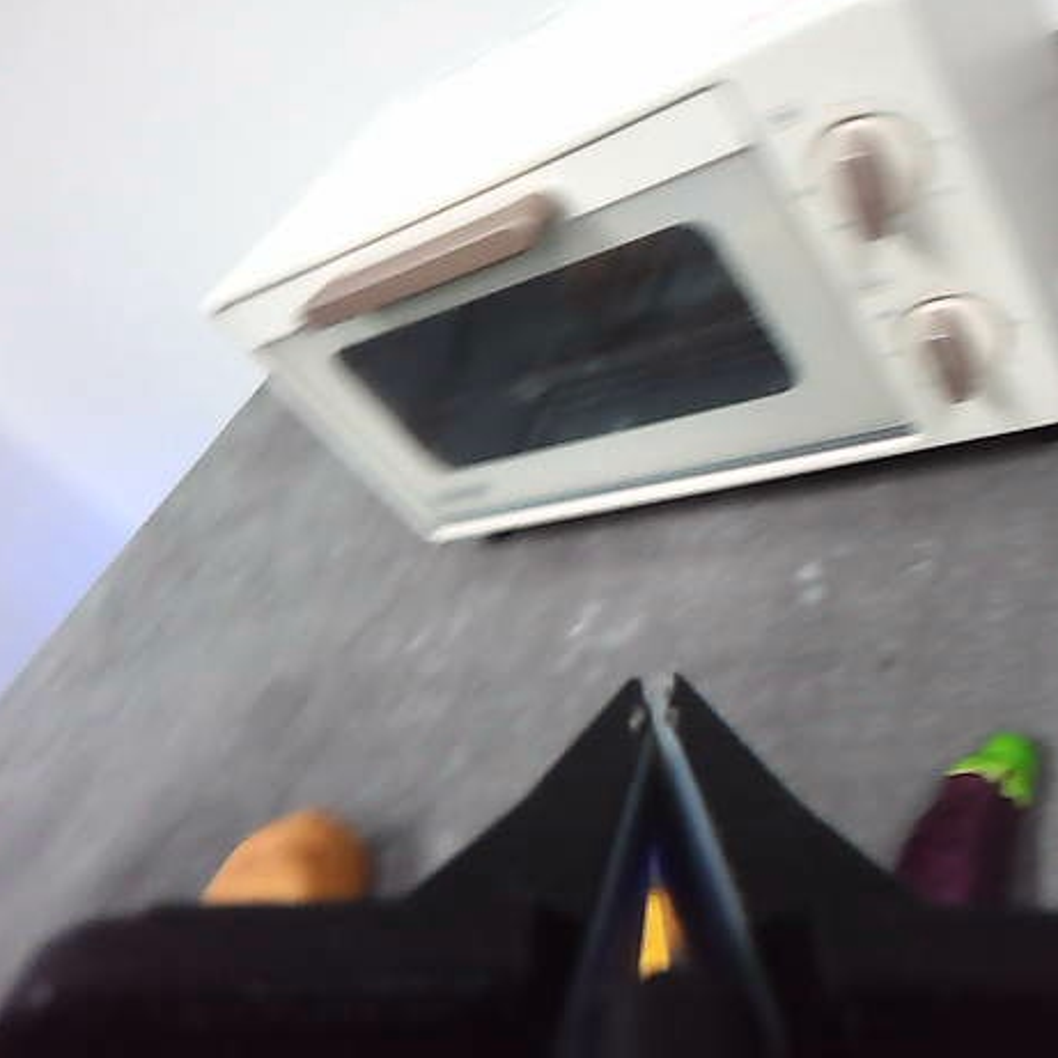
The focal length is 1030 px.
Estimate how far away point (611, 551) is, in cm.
53.5
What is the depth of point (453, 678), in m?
0.530
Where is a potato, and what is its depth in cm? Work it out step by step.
Location: (290, 859)
Opposite edges: (228, 858), (375, 858)
Size in the image = 375 - 228 = 147 px
Physical size ~ 5.9 cm
Depth = focal length * physical size / size in the image = 1030 * 5.9 / 147 = 41.3 cm
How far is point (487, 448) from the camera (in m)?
0.520
